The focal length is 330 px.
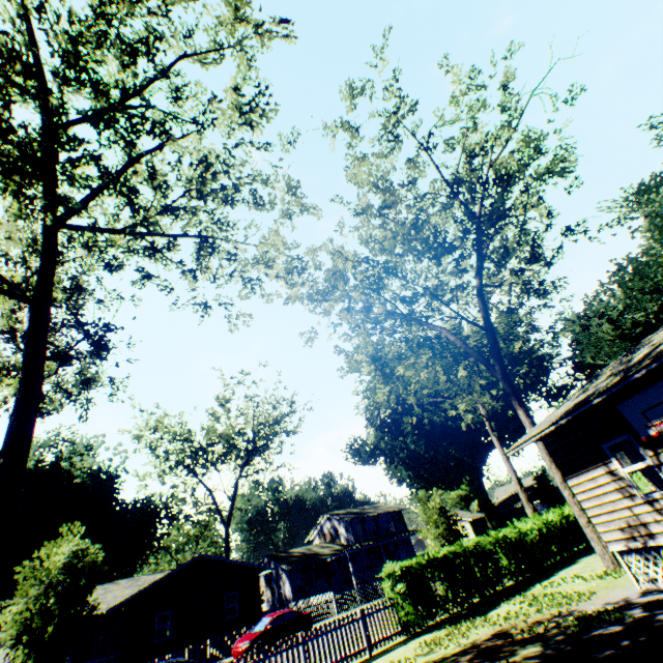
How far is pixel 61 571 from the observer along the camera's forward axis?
57.8 feet

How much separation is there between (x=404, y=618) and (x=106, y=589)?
26.2m

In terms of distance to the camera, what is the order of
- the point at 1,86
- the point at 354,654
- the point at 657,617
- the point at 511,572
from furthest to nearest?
1. the point at 511,572
2. the point at 354,654
3. the point at 1,86
4. the point at 657,617

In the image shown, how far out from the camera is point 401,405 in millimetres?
44656

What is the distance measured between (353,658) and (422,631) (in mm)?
2844

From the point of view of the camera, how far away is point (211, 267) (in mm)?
16016

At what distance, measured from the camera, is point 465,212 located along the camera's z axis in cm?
1766

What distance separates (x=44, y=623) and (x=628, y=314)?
204ft

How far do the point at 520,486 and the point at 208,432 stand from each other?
33.7 metres

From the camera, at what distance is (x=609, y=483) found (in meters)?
10.1

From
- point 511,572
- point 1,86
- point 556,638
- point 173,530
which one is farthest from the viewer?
point 173,530

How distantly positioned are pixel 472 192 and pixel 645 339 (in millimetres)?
10482

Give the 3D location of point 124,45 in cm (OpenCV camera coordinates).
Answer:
(-639, -885, 1024)

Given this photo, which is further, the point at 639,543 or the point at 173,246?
the point at 173,246

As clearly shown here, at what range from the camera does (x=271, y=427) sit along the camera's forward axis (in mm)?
51875

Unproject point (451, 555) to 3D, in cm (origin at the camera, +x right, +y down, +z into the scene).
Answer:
(531, 995, 1471)

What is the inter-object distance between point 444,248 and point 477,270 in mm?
2244

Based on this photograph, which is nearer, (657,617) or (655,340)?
(657,617)

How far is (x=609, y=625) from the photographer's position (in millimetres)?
7664

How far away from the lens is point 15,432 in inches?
316

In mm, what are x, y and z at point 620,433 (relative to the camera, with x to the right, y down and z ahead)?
(8377, 2963, 9625)

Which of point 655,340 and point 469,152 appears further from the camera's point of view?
point 469,152

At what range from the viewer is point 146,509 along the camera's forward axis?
41406mm
